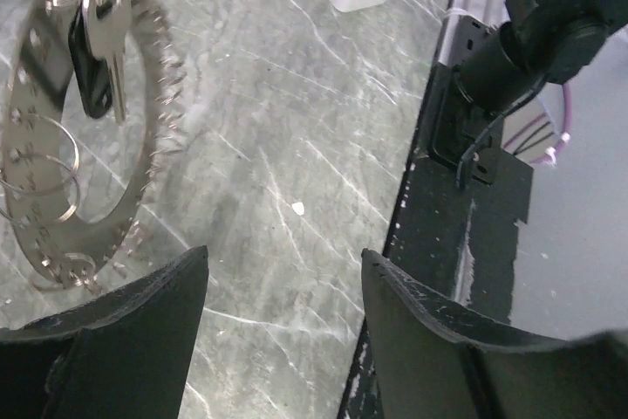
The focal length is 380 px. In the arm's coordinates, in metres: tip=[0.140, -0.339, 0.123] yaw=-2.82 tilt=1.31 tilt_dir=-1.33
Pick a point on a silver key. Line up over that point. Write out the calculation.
Silver key: pixel (108, 26)
Where the gripper would land: (239, 301)
Gap right in the image ≈ -0.071 m
Gap up in the image ≈ 0.059 m
Image right, in the arm's axes = (cos(yaw), sin(yaw)) = (cos(-2.82), sin(-2.82)) = (-0.949, -0.316)
Image up, in the arm's axes = (-sin(yaw), cos(yaw)) = (0.316, -0.949)
Move = gap right · image right + gap up · image up = -0.071 · (-0.949, -0.316) + 0.059 · (0.316, -0.949) = (0.086, -0.034) m
New position = tip + move = (0.140, -0.339) + (0.086, -0.034) = (0.226, -0.373) m
Distance to move = √(0.086² + (-0.034)²) = 0.092 m
Lined up already (within 0.02 m)? 0.092 ≥ 0.02, so no
